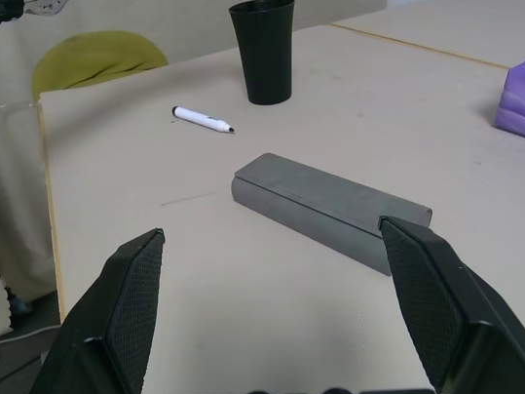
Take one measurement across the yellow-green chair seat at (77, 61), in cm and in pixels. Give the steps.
Physical span ≈ 30.2 cm
Endpoints: (33, 73), (152, 42)
Span in pixels = sqrt((152 - 33)^2 + (73 - 42)^2) = 123 px
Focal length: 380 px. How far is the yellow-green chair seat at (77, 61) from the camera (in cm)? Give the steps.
Depth = focal length * physical span / span in pixels = 380 * 30.2 / 123 = 93.3 cm
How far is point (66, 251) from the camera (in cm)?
33.9
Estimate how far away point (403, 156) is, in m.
0.379
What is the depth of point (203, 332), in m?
0.249
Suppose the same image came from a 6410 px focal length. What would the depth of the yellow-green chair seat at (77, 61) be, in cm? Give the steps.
Depth = focal length * physical span / span in pixels = 6410 * 30.2 / 123 = 1573.8 cm
